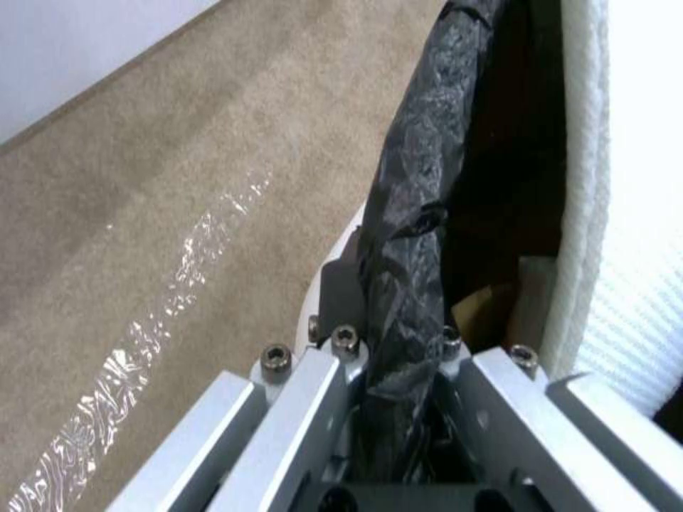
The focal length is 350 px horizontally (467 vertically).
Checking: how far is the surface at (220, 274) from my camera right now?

471 mm

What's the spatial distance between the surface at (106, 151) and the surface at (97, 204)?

67 mm

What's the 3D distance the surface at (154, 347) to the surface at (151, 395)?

42 mm

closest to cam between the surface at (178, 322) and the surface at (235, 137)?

the surface at (178, 322)

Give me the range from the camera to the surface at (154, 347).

407 mm

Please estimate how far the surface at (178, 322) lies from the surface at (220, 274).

71 mm

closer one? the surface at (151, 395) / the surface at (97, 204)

the surface at (151, 395)

